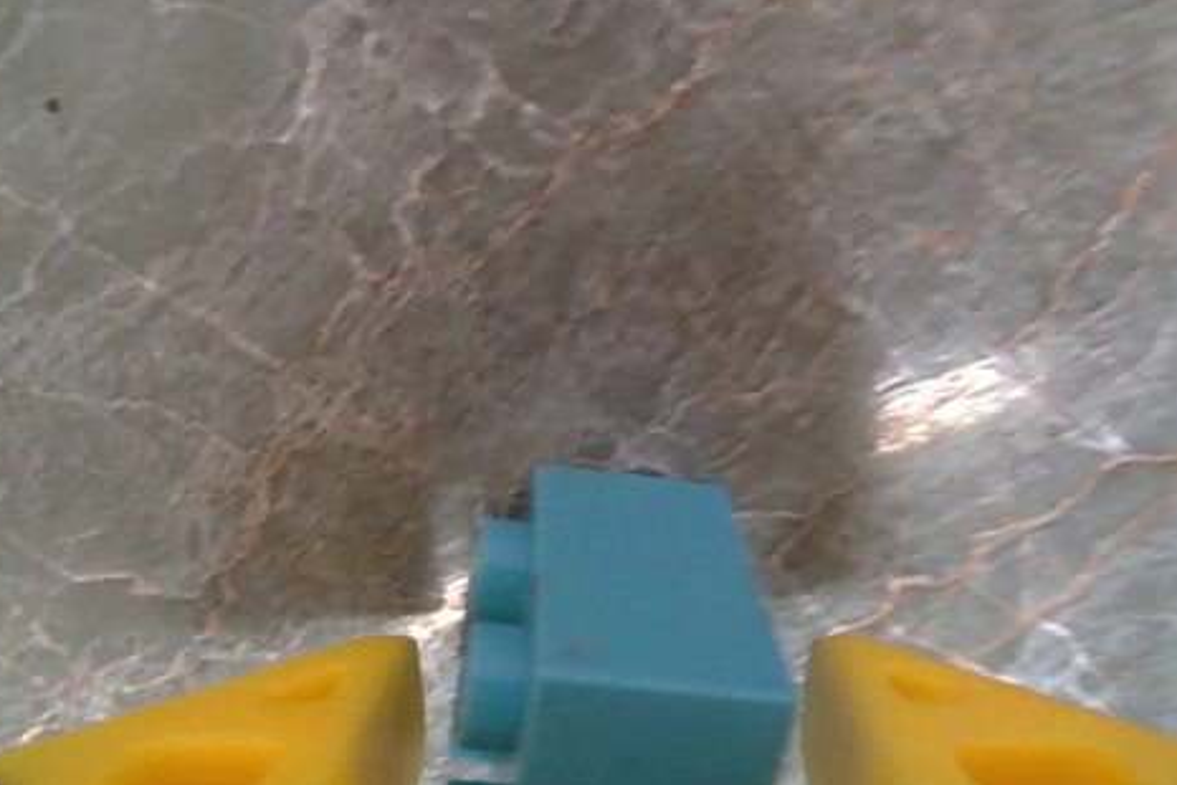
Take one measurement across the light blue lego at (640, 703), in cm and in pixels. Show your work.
Actual span ~ 2.4 cm
Endpoints: (460, 682), (791, 722)
Span in the image = sqrt((791 - 460)**2 + (722 - 682)**2) = 333 px
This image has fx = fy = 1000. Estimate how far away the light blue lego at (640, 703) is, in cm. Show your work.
Depth = focal length * actual span / span in the image = 1000 * 2.4 / 333 = 7.2 cm
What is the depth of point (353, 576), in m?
0.101
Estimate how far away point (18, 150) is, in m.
0.085
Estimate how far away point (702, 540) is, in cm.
8.7
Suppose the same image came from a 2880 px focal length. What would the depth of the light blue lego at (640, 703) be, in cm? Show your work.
Depth = focal length * actual span / span in the image = 2880 * 2.4 / 333 = 20.8 cm
